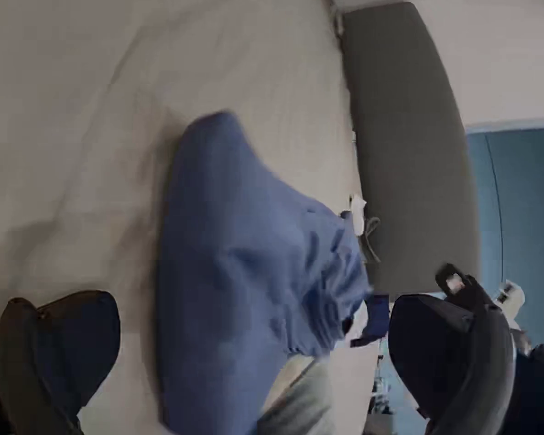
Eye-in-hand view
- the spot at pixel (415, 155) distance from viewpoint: 93.6 centimetres
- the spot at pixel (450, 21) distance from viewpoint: 106.4 centimetres
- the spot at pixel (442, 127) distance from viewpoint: 89.8 centimetres
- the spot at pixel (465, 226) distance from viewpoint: 82.7 centimetres
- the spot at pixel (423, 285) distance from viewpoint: 86.2 centimetres
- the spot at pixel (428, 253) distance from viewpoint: 87.3 centimetres
